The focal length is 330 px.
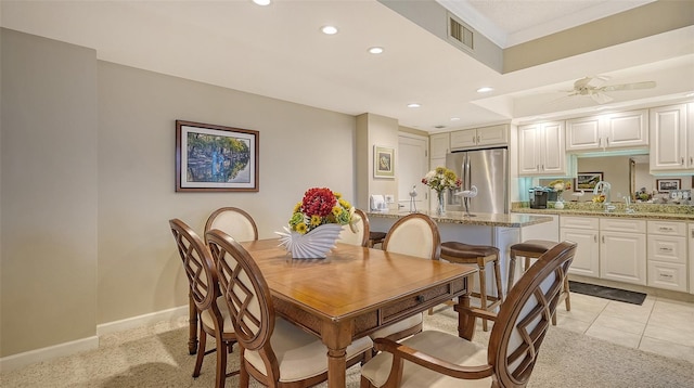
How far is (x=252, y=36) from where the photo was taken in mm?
2154

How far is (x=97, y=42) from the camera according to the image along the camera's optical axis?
230cm

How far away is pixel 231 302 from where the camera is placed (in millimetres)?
1403

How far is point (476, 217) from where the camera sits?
10.00 ft

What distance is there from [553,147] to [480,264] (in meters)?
2.90

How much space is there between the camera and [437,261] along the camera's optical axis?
1.90m

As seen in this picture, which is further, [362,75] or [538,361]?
[362,75]

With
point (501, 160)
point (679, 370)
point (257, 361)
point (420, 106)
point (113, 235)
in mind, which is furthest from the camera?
point (501, 160)

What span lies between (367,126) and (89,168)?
3.00 meters

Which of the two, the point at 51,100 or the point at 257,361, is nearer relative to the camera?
the point at 257,361

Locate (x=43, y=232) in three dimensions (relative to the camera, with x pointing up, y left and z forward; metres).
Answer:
(-0.26, 2.02, 2.20)

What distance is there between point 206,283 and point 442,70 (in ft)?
7.95

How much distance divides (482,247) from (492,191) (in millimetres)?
2376

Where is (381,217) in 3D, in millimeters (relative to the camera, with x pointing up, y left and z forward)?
(-258, -378, 3652)

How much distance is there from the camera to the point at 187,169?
118 inches

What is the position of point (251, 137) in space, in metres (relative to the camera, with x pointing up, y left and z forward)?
(0.59, 1.00, 3.44)

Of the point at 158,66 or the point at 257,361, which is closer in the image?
the point at 257,361

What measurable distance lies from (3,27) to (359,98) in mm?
2782

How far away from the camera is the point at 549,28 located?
2.58 meters

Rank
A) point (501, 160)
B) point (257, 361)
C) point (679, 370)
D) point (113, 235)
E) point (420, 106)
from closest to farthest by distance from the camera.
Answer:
1. point (257, 361)
2. point (679, 370)
3. point (113, 235)
4. point (420, 106)
5. point (501, 160)

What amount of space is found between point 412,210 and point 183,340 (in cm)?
261

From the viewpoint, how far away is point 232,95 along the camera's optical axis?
3.33m

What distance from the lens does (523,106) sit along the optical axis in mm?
4551
